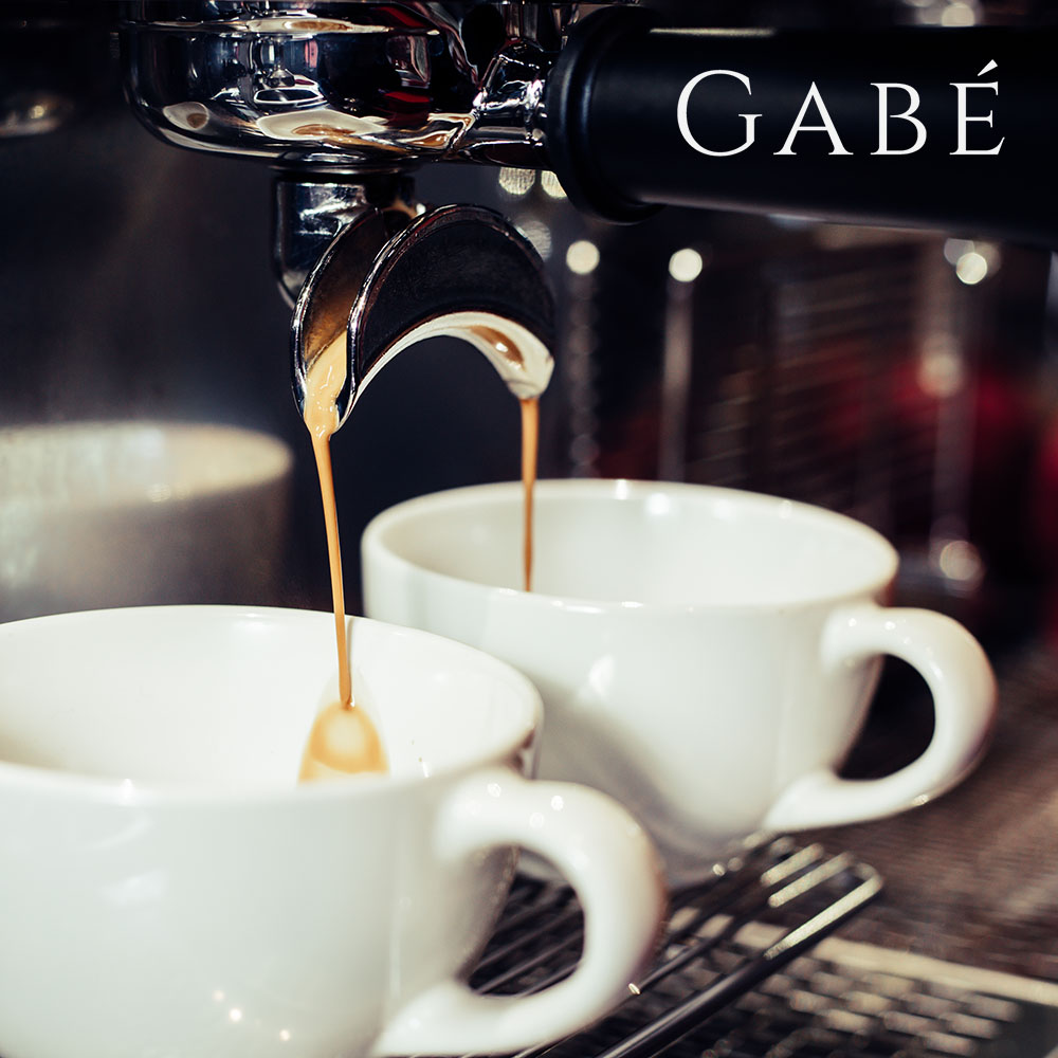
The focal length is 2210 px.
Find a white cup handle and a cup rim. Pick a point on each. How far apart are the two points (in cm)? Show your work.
White cup handle: pixel (951, 717), depth ~ 35.1 cm
Cup rim: pixel (615, 491), depth ~ 42.6 cm
Gap in the image plane ~ 6.3 cm
Depth gap = 42.6 - 35.1 = 7.5 cm
Straight-line distance = sqrt(gap in the image plane**2 + depth gap**2) = sqrt(6.3**2 + 7.5**2) = 9.8 cm
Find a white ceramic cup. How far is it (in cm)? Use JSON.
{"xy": [688, 645], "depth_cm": 34.8}
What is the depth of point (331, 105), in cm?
32.0
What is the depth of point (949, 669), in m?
0.349
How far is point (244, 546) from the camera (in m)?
0.377
